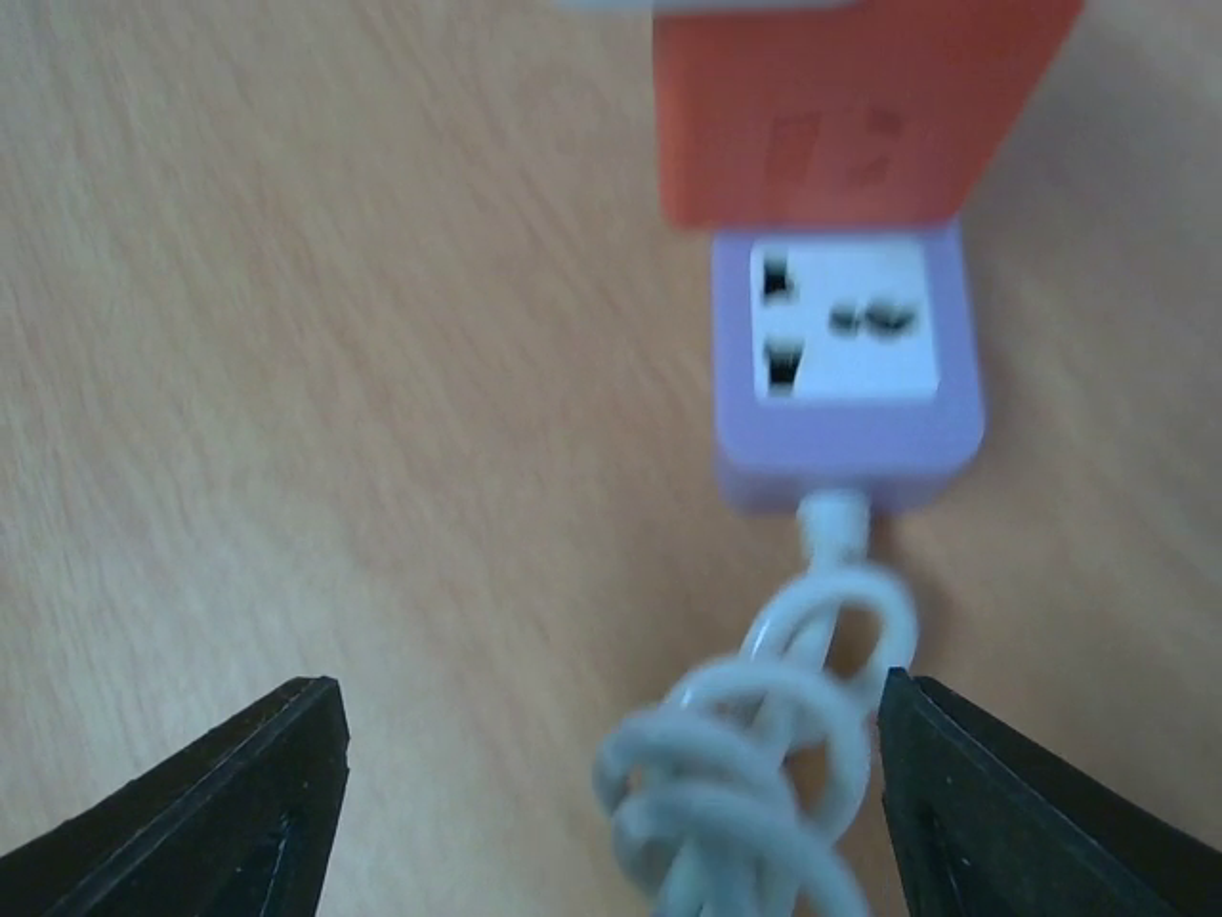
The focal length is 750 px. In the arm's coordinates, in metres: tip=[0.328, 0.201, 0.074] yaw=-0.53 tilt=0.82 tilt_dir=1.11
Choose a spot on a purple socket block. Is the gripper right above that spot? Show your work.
Purple socket block: pixel (850, 363)
Spot straight below the gripper: (630, 724)
Offset right in the image ≈ 0.043 m
Offset up in the image ≈ 0.063 m
Image right, in the arm's axes = (cos(yaw), sin(yaw)) = (cos(-0.53), sin(-0.53)) = (0.863, -0.506)
Image up, in the arm's axes = (-sin(yaw), cos(yaw)) = (0.506, 0.863)
Move = offset right * image right + offset up * image up = 0.043 * (0.863, -0.506) + 0.063 * (0.506, 0.863) = (0.069, 0.033) m
Target = tip + move = (0.328, 0.201) + (0.069, 0.033) = (0.397, 0.234) m
Distance to move = sqrt(0.069^2 + 0.033^2) = 0.076 m
Lined up (within 0.02 m)? 0.076 >= 0.02, so no
